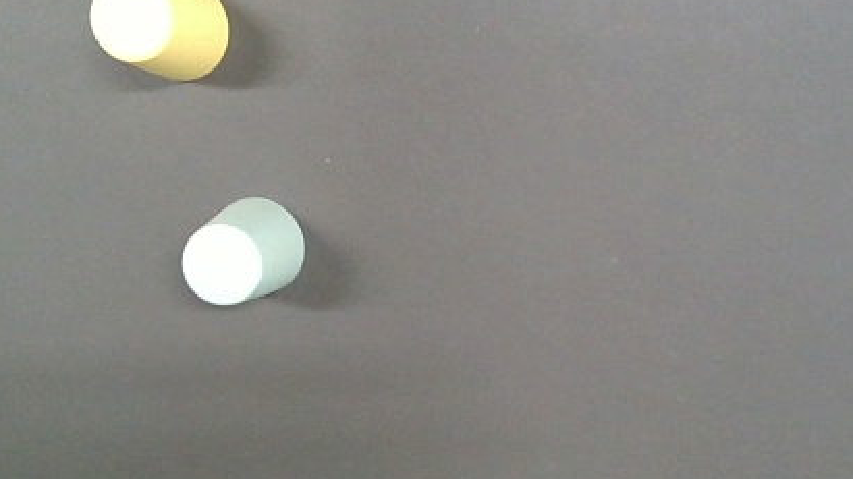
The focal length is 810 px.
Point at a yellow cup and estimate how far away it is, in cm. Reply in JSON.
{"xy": [164, 25], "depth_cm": 53.0}
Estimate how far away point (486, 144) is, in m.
0.612
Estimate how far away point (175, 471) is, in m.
0.672
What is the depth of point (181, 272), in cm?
64.3
